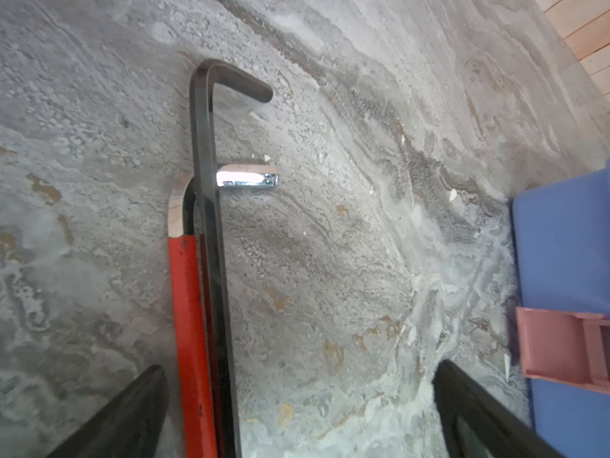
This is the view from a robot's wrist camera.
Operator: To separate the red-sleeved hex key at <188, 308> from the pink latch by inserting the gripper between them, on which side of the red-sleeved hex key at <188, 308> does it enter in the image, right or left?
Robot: right
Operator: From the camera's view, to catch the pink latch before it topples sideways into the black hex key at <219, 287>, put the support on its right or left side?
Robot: left
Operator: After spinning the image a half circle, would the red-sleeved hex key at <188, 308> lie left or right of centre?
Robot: right
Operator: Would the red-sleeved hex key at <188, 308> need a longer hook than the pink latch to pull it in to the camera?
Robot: no
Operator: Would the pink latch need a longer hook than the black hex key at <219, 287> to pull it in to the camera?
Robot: yes
